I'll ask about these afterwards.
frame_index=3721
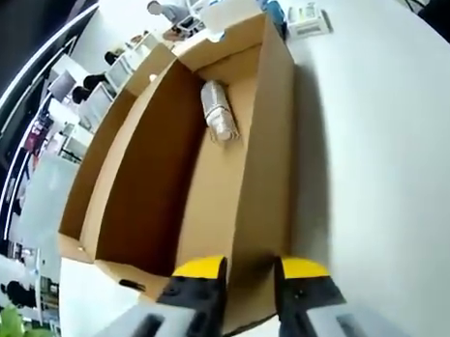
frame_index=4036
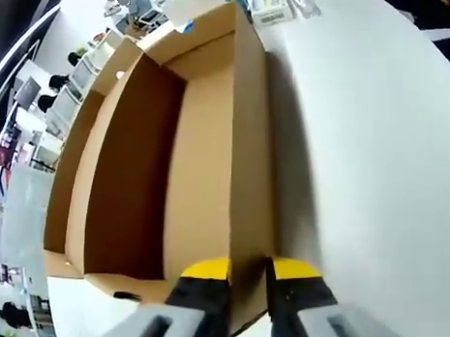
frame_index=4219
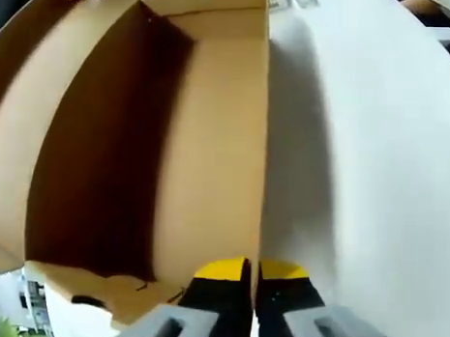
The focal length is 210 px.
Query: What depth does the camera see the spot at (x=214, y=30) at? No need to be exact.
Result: Approx. 211 mm
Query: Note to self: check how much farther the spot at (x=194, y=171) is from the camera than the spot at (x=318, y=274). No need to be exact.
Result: Approx. 55 mm
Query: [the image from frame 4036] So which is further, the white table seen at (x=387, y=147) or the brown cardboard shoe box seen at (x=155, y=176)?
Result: The brown cardboard shoe box
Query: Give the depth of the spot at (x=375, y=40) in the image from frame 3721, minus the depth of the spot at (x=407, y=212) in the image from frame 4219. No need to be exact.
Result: 83 mm
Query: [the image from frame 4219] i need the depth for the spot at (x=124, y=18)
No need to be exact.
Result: Approx. 172 mm
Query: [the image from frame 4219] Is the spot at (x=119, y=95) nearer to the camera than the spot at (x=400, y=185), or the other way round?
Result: The spot at (x=400, y=185)
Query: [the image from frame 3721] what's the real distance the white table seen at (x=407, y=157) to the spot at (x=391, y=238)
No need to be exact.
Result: Approx. 71 mm
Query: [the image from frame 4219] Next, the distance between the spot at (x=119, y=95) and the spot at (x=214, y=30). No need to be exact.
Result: Approx. 136 mm
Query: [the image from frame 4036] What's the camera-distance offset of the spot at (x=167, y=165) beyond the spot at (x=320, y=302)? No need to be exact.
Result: Approx. 205 mm
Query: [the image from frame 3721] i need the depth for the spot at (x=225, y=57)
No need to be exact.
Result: Approx. 269 mm
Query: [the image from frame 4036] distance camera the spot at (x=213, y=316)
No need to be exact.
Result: Approx. 60 mm
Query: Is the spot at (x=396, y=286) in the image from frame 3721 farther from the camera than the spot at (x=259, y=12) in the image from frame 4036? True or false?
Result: False
